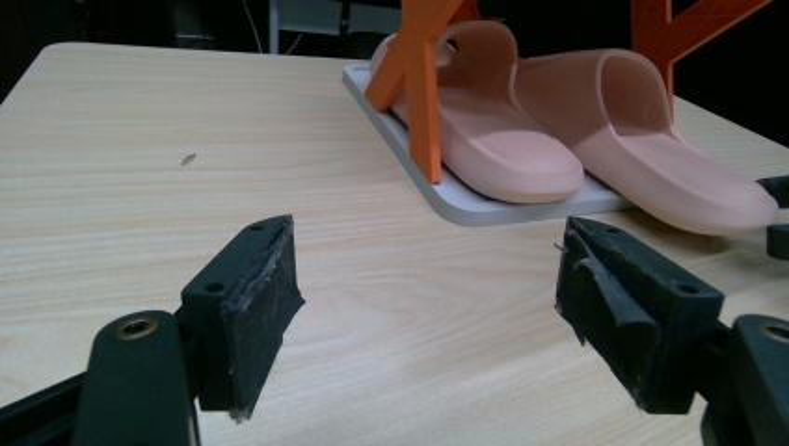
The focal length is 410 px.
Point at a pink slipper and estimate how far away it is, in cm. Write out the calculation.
Location: (590, 91)
Edges: (555, 56), (740, 230)
Size in the image = √((740 − 555)² + (230 − 56)²) = 254 px
Actual size ≈ 17.3 cm
Depth = focal length × actual size / size in the image = 410 × 17.3 / 254 = 27.9 cm
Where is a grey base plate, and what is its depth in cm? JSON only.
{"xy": [468, 209], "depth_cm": 25.1}
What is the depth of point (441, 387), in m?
0.164
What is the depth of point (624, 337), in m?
0.076
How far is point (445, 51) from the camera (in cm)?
38.3
